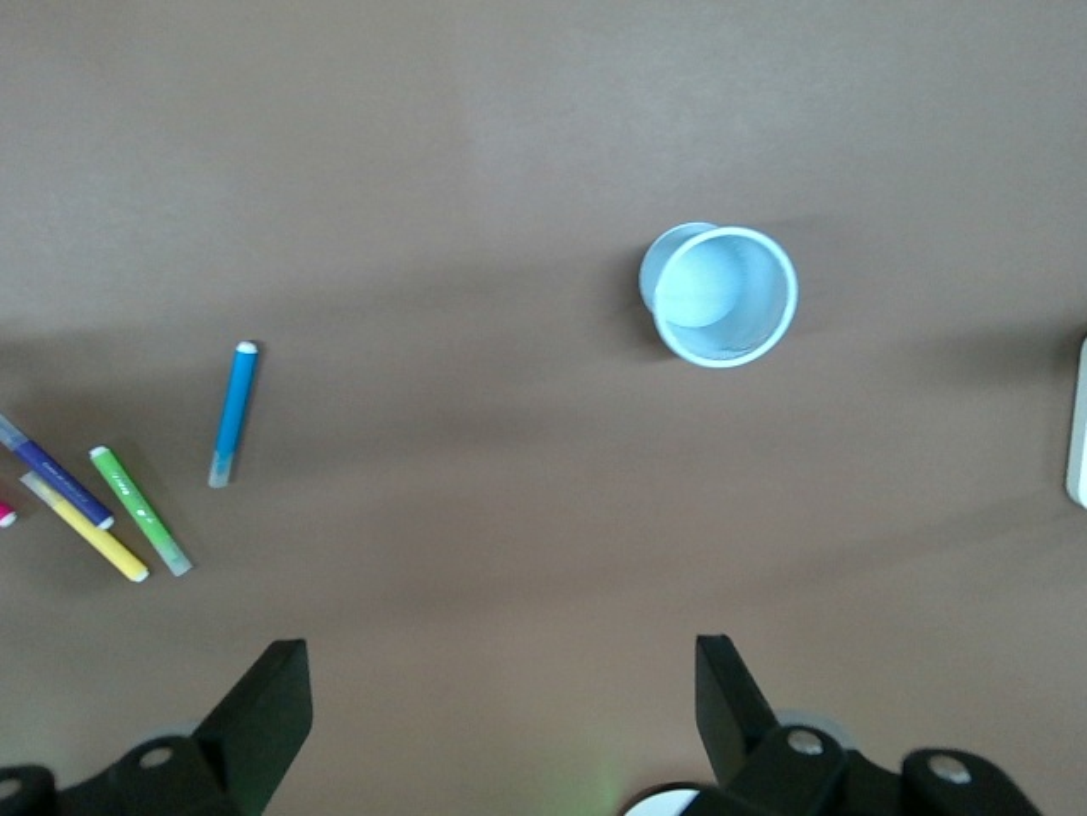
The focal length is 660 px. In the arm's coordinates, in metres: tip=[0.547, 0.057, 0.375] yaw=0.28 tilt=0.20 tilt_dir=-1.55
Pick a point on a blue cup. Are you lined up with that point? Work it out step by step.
Blue cup: at (720, 298)
Where the gripper would land: (553, 339)
Offset right in the picture ≈ 0.129 m
Offset up in the picture ≈ 0.034 m
Picture right, in the arm's axes = (cos(yaw), sin(yaw)) = (cos(0.28), sin(0.28)) = (0.961, 0.276)
Picture up, in the arm's axes = (-sin(yaw), cos(yaw)) = (-0.276, 0.961)
Move = offset right * picture right + offset up * picture up = 0.129 * (0.961, 0.276) + 0.034 * (-0.276, 0.961) = (0.115, 0.068) m
Target = tip + move = (0.547, 0.057) + (0.115, 0.068) = (0.662, 0.125) m
Distance to move = sqrt(0.115^2 + 0.068^2) = 0.134 m
Lined up (within 0.02 m)? 0.134 >= 0.02, so no
